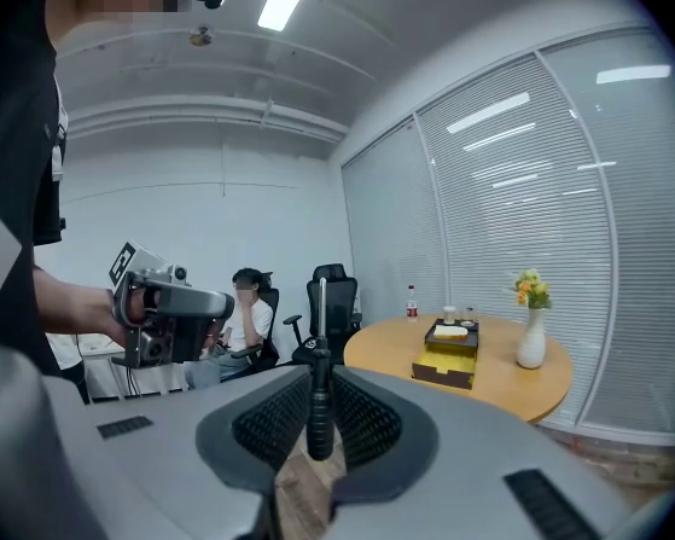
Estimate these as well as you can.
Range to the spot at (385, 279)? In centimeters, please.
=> 181.5 centimeters.
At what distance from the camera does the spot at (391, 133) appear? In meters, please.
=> 1.496 meters.
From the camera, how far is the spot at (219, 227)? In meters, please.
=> 1.606 meters.
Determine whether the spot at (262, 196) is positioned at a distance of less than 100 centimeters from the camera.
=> Nope.
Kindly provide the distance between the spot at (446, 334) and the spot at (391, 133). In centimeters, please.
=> 177.3 centimeters.
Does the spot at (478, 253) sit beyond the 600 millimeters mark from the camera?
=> Yep.
